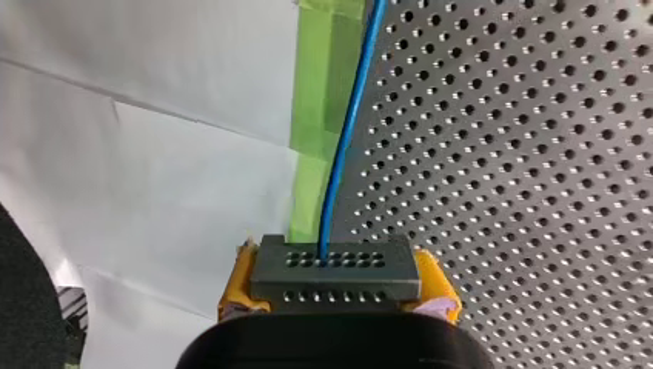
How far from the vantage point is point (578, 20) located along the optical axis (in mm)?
316

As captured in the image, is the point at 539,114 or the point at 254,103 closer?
the point at 539,114

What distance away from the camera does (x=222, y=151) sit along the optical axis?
0.439m

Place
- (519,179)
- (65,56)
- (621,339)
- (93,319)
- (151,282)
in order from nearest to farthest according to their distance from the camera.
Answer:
(519,179) → (621,339) → (65,56) → (151,282) → (93,319)

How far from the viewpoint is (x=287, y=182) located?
1.414 feet

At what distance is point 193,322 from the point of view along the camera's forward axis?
0.553 m

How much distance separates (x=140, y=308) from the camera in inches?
22.74

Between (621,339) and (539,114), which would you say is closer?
(539,114)

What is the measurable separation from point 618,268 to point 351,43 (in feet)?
0.927

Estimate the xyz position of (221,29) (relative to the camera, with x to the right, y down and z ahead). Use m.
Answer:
(-0.090, -0.140, 0.389)

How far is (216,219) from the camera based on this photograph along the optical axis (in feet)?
1.569

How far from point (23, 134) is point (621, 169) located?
57.4 cm

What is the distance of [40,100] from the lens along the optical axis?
1.568 ft

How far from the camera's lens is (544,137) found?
35.3 centimetres

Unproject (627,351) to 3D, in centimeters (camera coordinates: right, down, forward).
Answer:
(26.3, 13.6, 40.8)

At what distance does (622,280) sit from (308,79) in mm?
308

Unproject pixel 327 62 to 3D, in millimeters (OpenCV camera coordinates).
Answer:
(-1, -109, 375)

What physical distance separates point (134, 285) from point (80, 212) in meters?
0.107

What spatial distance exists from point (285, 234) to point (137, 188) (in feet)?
0.563

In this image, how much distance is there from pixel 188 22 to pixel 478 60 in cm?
24.0

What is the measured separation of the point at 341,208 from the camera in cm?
42.7

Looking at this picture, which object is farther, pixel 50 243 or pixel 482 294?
pixel 50 243

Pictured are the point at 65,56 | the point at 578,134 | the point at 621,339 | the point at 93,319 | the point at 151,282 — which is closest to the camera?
the point at 578,134
